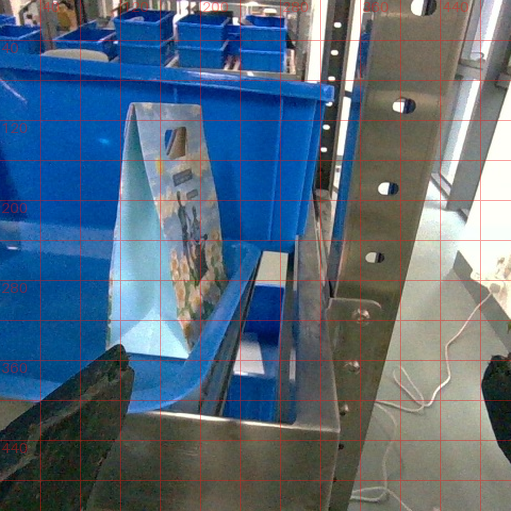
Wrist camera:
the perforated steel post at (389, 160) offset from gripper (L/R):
Right 6 cm.
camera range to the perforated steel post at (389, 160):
26 cm.
